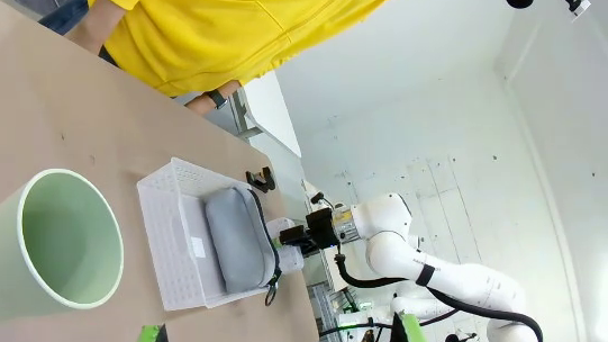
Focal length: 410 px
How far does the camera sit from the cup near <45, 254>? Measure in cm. roughly 28.9 centimetres
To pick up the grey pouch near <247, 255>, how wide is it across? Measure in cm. roughly 9.8 centimetres
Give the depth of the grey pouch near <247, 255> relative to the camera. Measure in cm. roughly 68.3 centimetres
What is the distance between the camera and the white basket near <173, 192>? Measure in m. roughly 0.546 metres
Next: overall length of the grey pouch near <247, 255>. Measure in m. roughly 0.180 metres
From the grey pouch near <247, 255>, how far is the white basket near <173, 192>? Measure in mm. roughly 198 millimetres
